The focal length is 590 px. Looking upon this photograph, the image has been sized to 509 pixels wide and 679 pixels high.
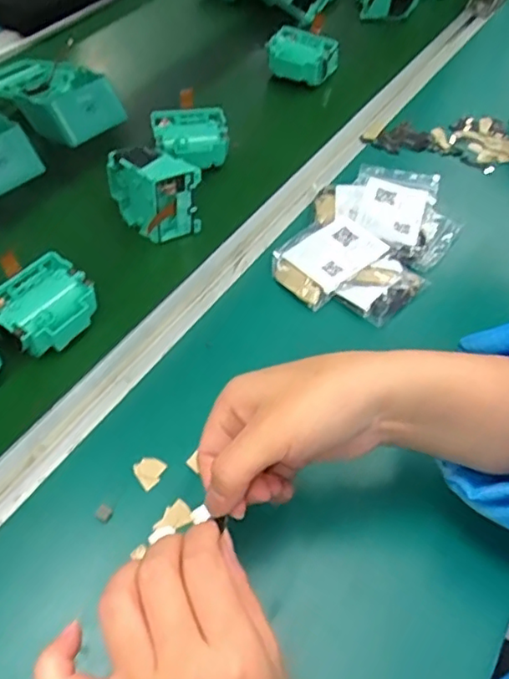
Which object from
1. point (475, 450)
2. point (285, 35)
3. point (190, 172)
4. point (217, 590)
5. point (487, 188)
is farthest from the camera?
point (285, 35)

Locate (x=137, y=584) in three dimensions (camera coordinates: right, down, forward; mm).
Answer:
(-51, 106, 254)

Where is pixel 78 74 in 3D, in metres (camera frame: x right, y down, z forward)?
(-0.195, -0.294, 0.657)

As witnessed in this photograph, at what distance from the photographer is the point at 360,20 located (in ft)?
2.790

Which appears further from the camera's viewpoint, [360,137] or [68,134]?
[360,137]

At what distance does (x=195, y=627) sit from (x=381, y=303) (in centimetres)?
33.2

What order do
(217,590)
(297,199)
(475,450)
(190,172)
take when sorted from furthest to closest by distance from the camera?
(297,199) → (190,172) → (475,450) → (217,590)

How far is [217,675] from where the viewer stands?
0.243m

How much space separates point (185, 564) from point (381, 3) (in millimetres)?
813

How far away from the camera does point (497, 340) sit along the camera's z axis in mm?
365

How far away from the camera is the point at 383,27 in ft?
2.787

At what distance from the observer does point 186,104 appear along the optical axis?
24.72 inches

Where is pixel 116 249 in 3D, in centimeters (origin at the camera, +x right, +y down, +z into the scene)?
(-13.3, -8.6, 56.9)

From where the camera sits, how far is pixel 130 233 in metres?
0.571

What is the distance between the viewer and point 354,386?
1.005 feet

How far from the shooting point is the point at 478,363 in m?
0.340

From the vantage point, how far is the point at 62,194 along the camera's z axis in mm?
599

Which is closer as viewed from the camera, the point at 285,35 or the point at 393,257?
the point at 393,257

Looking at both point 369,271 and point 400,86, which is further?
point 400,86

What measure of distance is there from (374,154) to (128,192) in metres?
0.284

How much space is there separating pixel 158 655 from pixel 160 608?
0.059 feet

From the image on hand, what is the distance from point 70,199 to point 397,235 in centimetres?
32.5

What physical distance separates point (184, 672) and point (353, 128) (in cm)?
57.8
